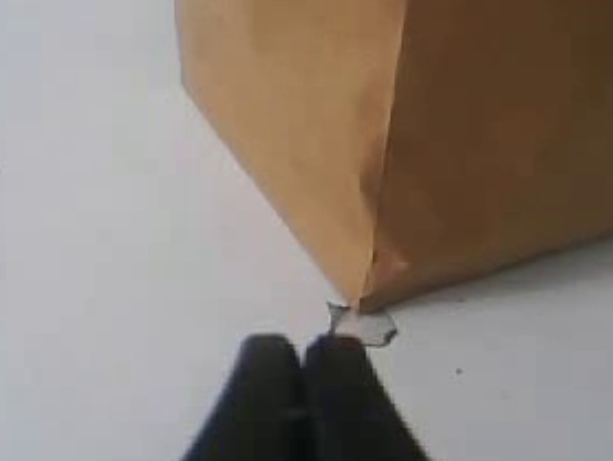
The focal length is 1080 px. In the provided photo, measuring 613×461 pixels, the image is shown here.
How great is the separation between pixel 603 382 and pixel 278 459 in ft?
0.74

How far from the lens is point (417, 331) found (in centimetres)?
31.6

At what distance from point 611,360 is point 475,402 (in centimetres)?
4.1

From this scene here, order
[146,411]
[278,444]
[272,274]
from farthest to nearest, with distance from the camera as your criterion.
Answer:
[272,274] > [146,411] > [278,444]

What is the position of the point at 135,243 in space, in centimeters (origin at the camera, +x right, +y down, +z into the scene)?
(-5.5, 0.4, 34.9)

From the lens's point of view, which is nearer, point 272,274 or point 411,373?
point 411,373

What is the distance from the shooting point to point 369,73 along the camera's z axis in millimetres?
276

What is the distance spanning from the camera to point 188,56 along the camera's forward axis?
38.8 cm

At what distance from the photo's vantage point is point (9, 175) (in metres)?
0.38

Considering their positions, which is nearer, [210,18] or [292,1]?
[292,1]

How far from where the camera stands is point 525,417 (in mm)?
292

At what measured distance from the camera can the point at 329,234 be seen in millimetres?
324

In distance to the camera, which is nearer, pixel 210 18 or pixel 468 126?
pixel 468 126

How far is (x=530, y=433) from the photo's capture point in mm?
288

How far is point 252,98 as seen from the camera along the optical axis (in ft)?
1.11

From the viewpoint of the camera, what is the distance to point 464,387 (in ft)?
0.99

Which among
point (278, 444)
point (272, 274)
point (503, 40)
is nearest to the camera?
point (278, 444)

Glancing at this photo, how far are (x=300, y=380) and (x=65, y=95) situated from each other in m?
0.33

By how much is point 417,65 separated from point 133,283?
4.73 inches

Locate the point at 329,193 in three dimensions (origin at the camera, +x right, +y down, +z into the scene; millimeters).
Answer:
(7, -11, 315)

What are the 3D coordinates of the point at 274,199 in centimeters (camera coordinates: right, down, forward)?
(-1.0, -1.0, 35.5)

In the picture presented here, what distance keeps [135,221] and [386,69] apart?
12.2cm

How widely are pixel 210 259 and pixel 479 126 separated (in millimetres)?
102
